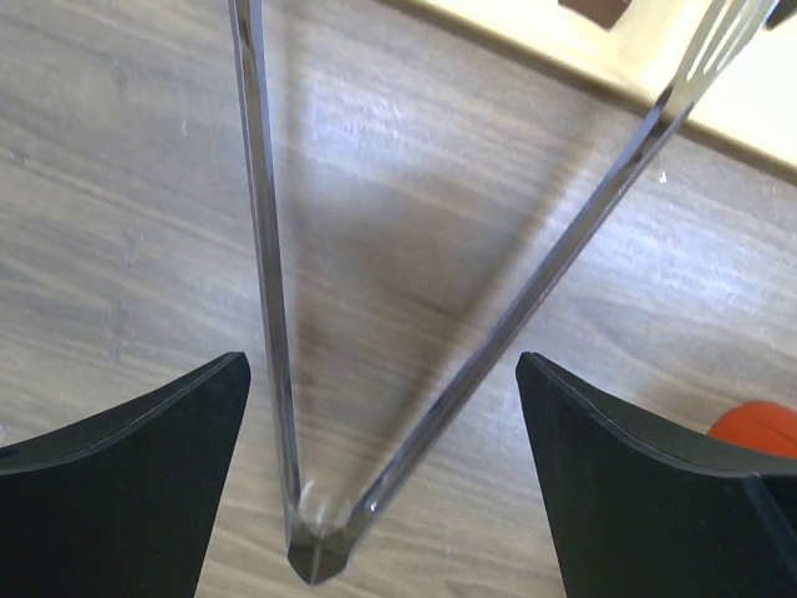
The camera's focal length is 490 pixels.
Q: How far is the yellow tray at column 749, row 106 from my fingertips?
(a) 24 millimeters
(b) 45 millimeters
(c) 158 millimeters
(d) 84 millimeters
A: (c) 158 millimeters
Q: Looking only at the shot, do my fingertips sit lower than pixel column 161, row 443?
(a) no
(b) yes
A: (a) no
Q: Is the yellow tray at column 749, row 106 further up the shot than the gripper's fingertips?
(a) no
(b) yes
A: (b) yes
